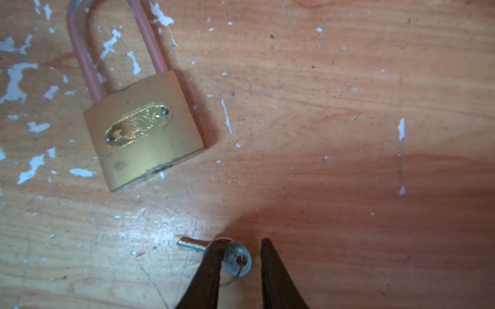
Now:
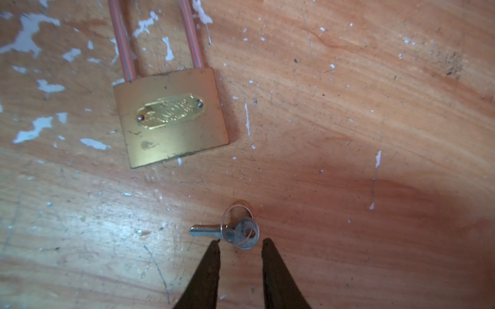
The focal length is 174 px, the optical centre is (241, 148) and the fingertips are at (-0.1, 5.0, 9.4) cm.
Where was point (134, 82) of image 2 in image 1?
[98, 104]
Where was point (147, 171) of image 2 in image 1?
[132, 190]
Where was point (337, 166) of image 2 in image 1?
[345, 148]
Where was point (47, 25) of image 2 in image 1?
[28, 70]
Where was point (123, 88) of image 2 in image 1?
[90, 113]
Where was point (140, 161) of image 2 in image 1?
[116, 183]
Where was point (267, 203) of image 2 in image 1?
[264, 205]
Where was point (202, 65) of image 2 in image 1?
[165, 69]
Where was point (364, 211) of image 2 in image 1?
[391, 198]
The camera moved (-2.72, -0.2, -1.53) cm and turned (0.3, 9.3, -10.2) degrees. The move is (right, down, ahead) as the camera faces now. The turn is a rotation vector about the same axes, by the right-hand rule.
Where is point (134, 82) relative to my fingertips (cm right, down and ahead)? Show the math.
Match in image 1: (98, 104)
Lens distortion: small
With the camera's turn undone = (98, 104) rotated by (-0.3, -9.3, 10.2) degrees = (56, 66)
Shift in x = 56 - 134 = -78 px
Pixels from centre = 56 - 241 = -185 px
Depth = (focal length * move right - pixels from centre * move ahead) / shift = (174 * (-2.72) - (-185) * (-1.53)) / (-78) = (-473.28 - 283.05) / (-78) = -756.33 / (-78) = 9.7 cm
Right of the camera ~ -6.0 cm
Down from the camera ~ -3.5 cm
From the fingertips = (right, down, depth) - fingertips = (-6.0, -3.5, 9.7) - (-0.1, 5.0, 9.4) = (-5.9, -8.5, 0.3) cm
Between the fingers? no
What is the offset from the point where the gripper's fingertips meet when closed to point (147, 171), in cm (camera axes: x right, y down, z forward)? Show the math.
Match in image 1: (132, 190)
Lens distortion: small
With the camera's turn undone = (132, 190) rotated by (-0.3, -9.3, 10.2) degrees = (81, 171)
Shift in x = 81 - 147 = -66 px
Pixels from centre = 81 - 241 = -160 px
Depth = (focal length * move right - pixels from centre * move ahead) / shift = (174 * (-2.72) - (-160) * (-1.53)) / (-66) = (-473.28 - 244.8) / (-66) = -718.08 / (-66) = 10.9 cm
Right of the camera = (x - centre x) * depth / focal length = (147 - 241) * 10.9 / 174 = -5.9 cm
Down from the camera = (y - centre y) * depth / focal length = (171 - 148) * 10.9 / 174 = 1.4 cm
From the fingertips = (right, down, depth) - fingertips = (-5.9, 1.4, 10.9) - (-0.1, 5.0, 9.4) = (-5.8, -3.6, 1.5) cm
Between the fingers? no
